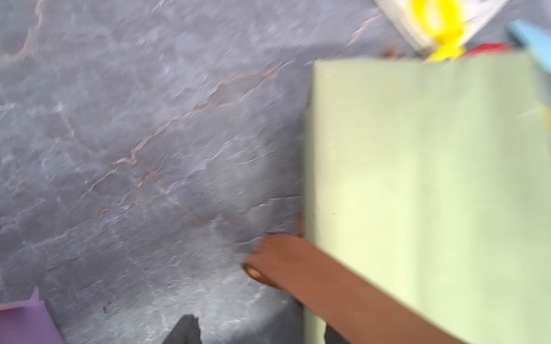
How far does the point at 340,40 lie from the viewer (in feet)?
0.85

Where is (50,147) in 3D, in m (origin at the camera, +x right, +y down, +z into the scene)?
(-0.140, -0.014, 0.154)

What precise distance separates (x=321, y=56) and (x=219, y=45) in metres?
0.09

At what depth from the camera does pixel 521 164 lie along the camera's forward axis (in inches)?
6.61

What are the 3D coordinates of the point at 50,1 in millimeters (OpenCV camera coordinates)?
(-157, -112, 176)

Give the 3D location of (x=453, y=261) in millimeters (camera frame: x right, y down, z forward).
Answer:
(95, 45, 147)

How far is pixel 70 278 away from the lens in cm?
14.0

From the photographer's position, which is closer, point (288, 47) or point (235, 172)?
point (235, 172)

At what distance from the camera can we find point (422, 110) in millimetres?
171

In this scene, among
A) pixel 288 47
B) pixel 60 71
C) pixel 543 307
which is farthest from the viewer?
pixel 288 47

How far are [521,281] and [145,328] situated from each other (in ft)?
0.68

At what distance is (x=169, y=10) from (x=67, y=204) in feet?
0.51

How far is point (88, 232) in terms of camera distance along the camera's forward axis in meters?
0.15

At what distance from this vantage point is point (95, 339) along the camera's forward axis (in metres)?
0.14

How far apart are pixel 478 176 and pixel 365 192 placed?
0.07 m

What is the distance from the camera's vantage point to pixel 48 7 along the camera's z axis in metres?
0.17

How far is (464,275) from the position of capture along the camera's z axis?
0.14 metres

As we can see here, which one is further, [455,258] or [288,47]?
[288,47]

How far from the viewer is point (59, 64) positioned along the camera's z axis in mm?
168

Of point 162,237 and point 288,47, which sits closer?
point 162,237

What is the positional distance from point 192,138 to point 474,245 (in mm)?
181

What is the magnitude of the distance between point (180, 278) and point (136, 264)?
28 millimetres

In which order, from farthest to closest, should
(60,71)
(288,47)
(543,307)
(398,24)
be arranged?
(398,24) → (288,47) → (60,71) → (543,307)
